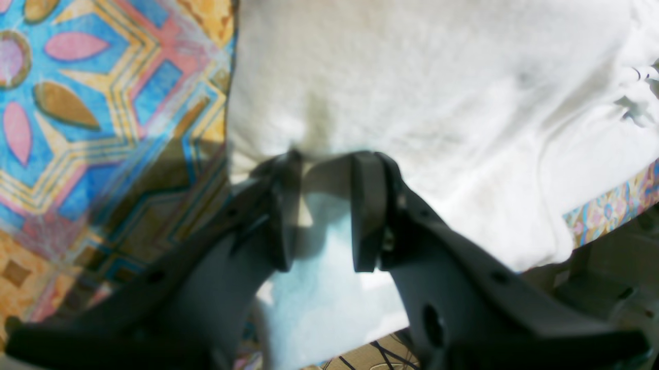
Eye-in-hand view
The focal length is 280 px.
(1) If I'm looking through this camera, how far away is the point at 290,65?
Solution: 96 millimetres.
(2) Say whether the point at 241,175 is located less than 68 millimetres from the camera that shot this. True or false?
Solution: False.
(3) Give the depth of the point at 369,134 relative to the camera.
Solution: 115 millimetres.
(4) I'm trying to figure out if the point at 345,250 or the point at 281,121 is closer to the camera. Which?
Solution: The point at 281,121.
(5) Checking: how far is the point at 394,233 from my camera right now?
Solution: 88 millimetres.
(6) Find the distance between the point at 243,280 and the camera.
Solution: 83 millimetres.
